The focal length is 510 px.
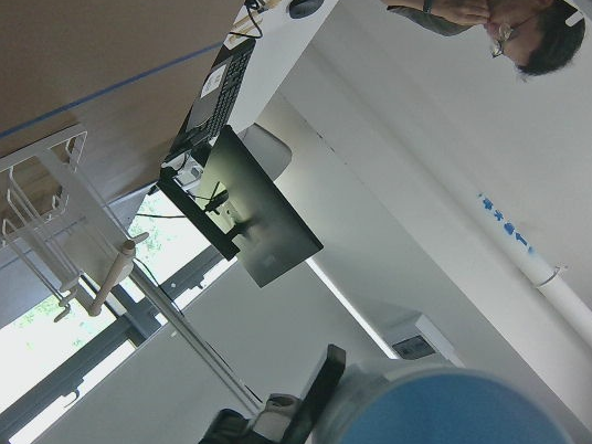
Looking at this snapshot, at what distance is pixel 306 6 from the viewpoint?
1155 mm

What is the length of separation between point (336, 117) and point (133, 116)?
6.002 feet

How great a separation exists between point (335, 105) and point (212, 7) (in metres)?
1.901

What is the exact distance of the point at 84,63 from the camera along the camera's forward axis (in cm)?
53.8

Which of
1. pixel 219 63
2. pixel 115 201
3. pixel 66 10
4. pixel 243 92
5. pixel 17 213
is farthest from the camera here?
pixel 243 92

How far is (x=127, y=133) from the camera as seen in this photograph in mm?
774

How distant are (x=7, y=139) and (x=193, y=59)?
0.291m

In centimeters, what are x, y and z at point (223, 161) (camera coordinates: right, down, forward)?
(-15.7, -13.1, 111.1)

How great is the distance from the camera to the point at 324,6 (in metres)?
1.331

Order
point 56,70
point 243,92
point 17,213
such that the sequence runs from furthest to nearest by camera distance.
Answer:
point 243,92
point 17,213
point 56,70

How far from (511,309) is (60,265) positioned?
2.253 m

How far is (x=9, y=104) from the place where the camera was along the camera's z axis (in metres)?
0.501

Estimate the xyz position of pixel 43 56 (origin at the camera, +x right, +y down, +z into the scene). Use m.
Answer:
(-0.241, -0.157, 0.480)

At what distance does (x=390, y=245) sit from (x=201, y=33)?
197.5 cm

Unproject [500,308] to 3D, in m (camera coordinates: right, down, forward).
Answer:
(0.971, 0.411, 2.473)

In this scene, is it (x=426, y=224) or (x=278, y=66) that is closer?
(x=278, y=66)

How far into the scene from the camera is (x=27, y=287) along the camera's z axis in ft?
3.429

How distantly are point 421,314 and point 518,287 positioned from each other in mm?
487

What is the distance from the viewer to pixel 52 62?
1.628 ft

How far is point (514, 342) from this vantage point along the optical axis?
2435 mm

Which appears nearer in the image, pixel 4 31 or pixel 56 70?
pixel 4 31

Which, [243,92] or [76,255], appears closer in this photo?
[76,255]

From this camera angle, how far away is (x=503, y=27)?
1.449 m
